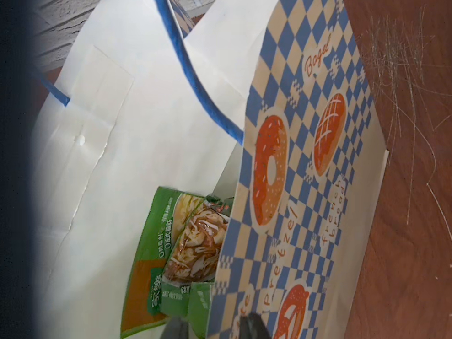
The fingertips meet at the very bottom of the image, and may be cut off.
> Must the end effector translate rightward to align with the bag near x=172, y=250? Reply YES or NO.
NO
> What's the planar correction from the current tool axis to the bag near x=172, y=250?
46 mm left / 120 mm down
